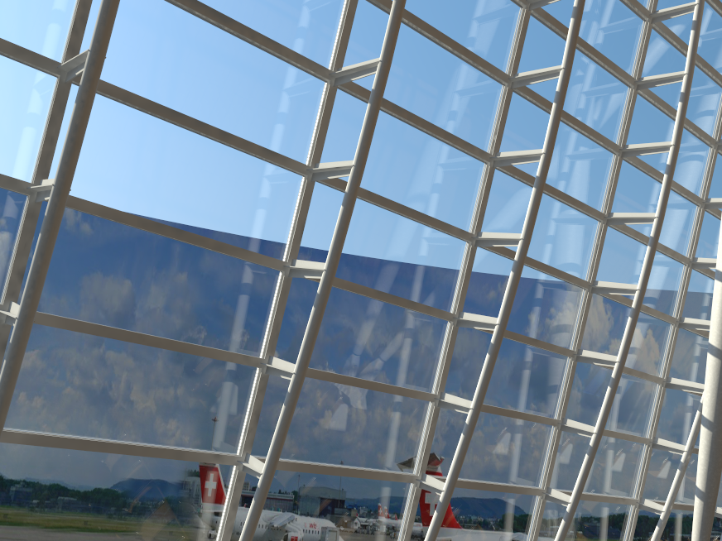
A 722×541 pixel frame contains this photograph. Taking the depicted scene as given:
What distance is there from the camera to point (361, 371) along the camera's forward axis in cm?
903

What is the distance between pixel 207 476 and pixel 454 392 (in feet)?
12.1

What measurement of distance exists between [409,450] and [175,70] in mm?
5416

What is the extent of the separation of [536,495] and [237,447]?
5.37 metres

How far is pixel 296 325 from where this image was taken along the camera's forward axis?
8.46 m

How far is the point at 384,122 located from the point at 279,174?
1.62 meters

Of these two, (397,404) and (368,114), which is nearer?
(368,114)

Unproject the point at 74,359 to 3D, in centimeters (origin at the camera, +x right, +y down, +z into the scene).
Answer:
(-274, 86, 703)

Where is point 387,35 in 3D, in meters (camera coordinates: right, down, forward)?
(0.28, -2.42, 7.78)

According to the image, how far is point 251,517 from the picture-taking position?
297 inches

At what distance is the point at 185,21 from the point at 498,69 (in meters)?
4.38

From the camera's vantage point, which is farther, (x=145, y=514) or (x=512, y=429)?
(x=512, y=429)

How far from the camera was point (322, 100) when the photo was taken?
8.55 meters

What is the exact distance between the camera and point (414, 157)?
30.7 ft

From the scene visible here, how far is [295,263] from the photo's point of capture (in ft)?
27.0

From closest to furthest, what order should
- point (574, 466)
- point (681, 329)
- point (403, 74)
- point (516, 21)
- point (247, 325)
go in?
point (247, 325)
point (403, 74)
point (516, 21)
point (574, 466)
point (681, 329)

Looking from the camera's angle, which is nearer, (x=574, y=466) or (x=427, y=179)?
(x=427, y=179)

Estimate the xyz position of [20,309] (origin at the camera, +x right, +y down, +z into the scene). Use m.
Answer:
(-2.76, 0.33, 6.01)

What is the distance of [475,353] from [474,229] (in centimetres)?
174

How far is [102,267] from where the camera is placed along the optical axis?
282 inches

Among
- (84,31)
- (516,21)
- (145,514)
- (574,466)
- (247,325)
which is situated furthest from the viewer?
(574,466)

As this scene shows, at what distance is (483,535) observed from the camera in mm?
10463

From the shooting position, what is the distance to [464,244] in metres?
9.96
